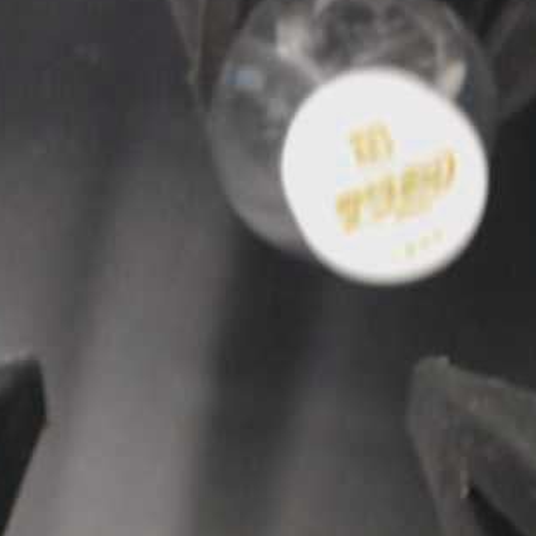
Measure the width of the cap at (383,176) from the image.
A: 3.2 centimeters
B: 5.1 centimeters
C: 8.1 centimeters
A
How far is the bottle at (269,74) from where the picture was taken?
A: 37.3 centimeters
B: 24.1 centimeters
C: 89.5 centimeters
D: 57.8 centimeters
B
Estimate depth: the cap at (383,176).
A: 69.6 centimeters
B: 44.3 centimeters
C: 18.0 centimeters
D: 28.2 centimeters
C
